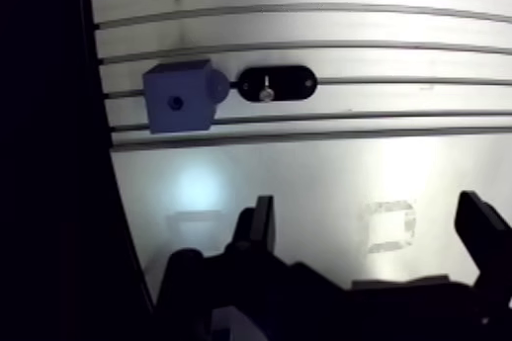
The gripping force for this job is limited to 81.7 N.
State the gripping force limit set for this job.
81.7 N
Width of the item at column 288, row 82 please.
Around 4.4cm
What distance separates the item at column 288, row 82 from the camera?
Around 48.7cm
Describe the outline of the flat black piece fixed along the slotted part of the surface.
It is an elongated oval with rounded ends.
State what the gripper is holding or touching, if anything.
The gripper's jaws are open and do not appear to be holding anything.
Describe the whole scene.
A pale metallic work surface with long parallel grooves is seen from above, with dark gripper parts at the bottom of the view. A bluish-purple block and a black rounded plate sit on the grooved part, while the flat area has bright reflections and a faint rectangular mark. The left side of the view is almost entirely dark.
